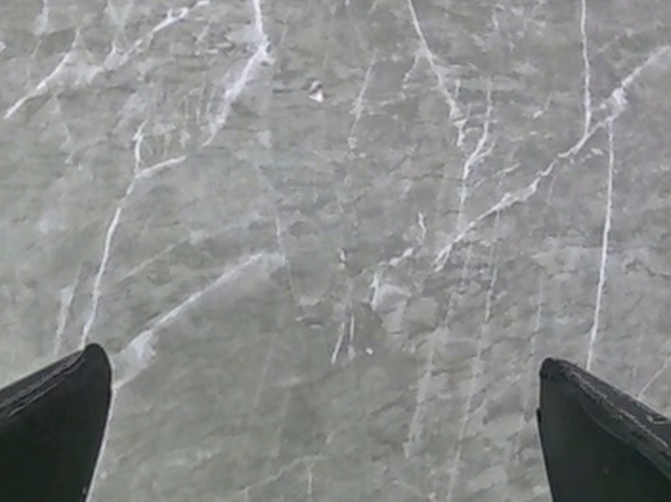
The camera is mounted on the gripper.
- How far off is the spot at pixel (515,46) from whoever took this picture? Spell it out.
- Fifty-three centimetres.
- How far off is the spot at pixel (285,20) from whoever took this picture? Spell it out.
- Forty-seven centimetres.
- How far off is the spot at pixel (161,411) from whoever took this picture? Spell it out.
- Thirty-six centimetres.
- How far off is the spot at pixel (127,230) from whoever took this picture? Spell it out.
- Thirty-nine centimetres.
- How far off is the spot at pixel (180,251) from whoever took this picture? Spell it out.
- Thirty-nine centimetres.
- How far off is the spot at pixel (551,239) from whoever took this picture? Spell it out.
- Forty-eight centimetres.
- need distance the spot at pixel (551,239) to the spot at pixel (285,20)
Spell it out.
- Twenty-two centimetres.
